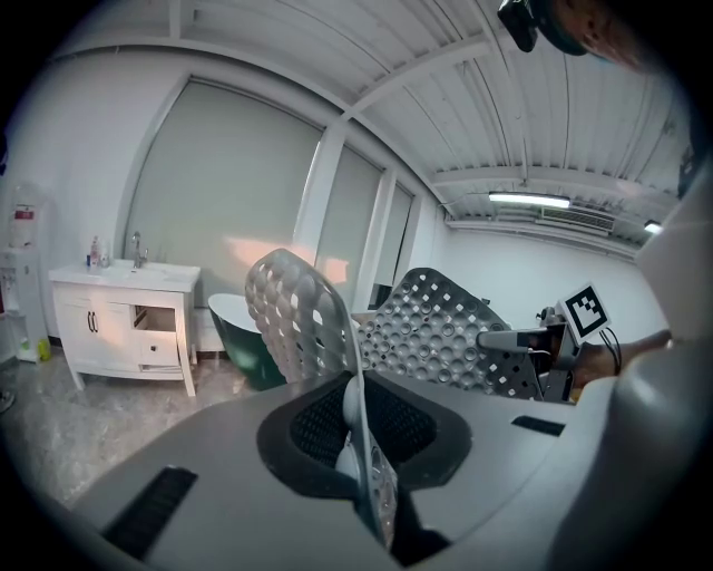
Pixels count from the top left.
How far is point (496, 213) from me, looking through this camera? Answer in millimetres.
I'd say 2888 millimetres.
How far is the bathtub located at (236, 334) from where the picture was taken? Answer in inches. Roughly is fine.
The bathtub located at (236, 334) sits about 31 inches away.
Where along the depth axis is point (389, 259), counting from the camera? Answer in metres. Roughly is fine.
It's roughly 2.78 metres from the lens.
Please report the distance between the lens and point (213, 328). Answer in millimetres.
I'd say 1175 millimetres.
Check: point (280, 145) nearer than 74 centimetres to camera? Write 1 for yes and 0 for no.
0
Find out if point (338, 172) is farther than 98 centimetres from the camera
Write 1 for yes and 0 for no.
1
